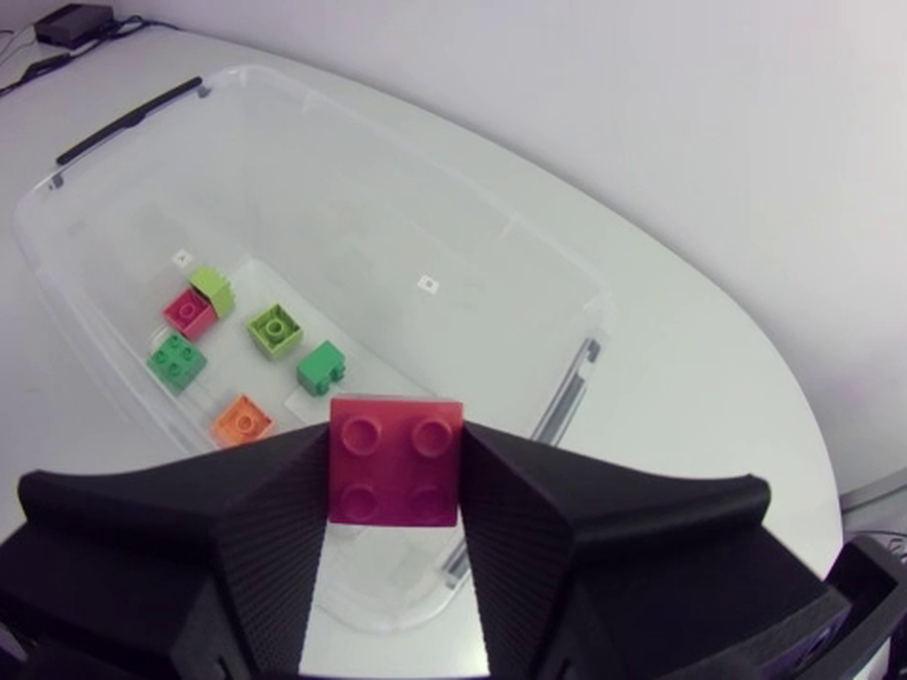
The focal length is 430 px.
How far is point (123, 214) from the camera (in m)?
0.236
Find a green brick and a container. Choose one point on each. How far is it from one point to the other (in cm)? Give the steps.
Green brick: pixel (324, 367), depth ≈ 30.2 cm
Container: pixel (256, 186), depth ≈ 30.9 cm
Offset in the image plane ≈ 14.9 cm
Depth offset = 30.9 − 30.2 = 0.7 cm
Straight-line distance = √(offset in the image plane² + depth offset²) = √(14.9² + 0.7²) = 14.9 cm
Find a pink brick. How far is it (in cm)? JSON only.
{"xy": [393, 433], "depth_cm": 9.4}
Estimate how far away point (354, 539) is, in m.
0.275
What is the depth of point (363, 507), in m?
0.093
